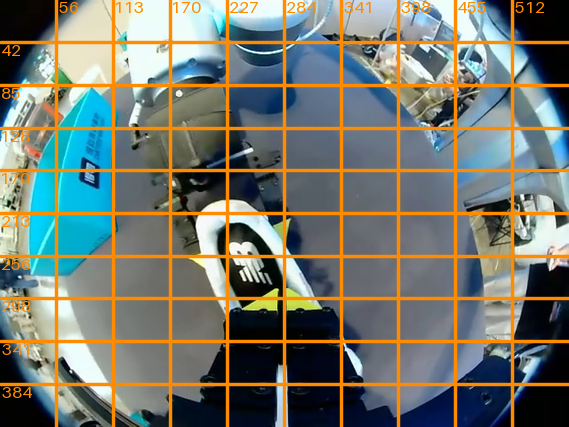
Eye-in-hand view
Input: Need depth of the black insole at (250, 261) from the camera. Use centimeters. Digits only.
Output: 20.0
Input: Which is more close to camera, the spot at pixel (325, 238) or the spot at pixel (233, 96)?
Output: spot at pixel (325, 238)
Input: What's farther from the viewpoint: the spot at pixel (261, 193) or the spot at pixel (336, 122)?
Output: spot at pixel (336, 122)
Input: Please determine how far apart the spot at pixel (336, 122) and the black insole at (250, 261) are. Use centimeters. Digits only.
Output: 26.5
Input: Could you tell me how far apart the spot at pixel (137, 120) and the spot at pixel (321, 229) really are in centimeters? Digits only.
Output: 26.3
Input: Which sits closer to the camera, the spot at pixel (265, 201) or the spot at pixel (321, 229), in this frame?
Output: spot at pixel (265, 201)
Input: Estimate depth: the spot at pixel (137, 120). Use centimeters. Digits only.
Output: 13.0
